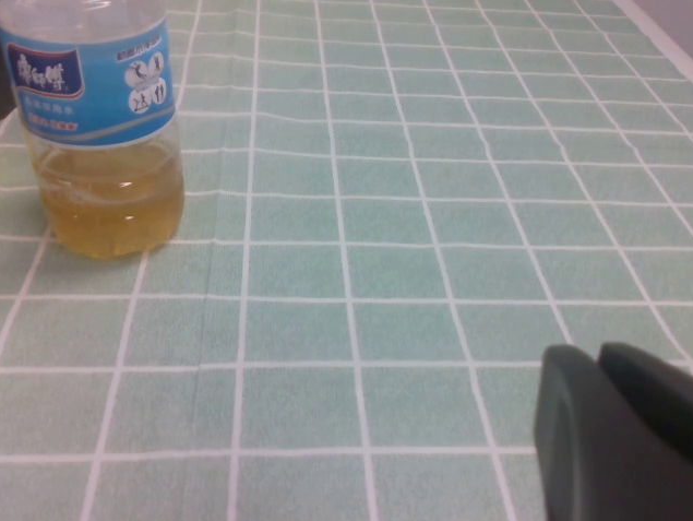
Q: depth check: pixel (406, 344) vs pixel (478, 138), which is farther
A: pixel (478, 138)
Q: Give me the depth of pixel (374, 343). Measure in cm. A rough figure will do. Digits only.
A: 24
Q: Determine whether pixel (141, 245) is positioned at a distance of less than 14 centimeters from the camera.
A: no
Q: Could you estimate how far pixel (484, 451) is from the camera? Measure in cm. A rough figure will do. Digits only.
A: 21
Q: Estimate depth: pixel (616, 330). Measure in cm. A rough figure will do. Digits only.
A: 25
